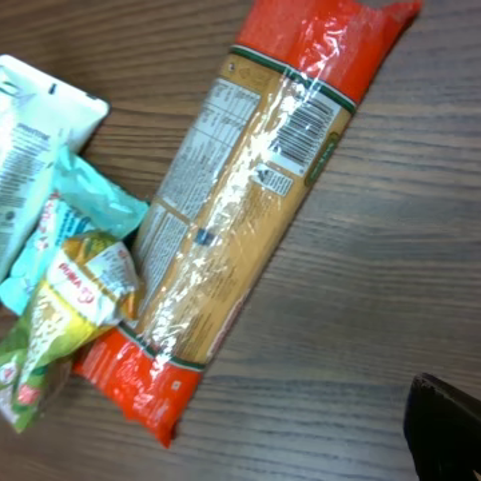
Q: Picture this frame reflected across its horizontal center line. On which side of the tube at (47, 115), right or left, does the barcode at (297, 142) land?
A: right
Q: Dragging a cursor across the photo from the left edge to the right edge, which would it pass first, the tube or the barcode?
A: the tube
Q: Trimming the image upward from its lower edge, which of the barcode or the orange-ended packet at (311, 47) is the last to be trimmed off?
A: the orange-ended packet
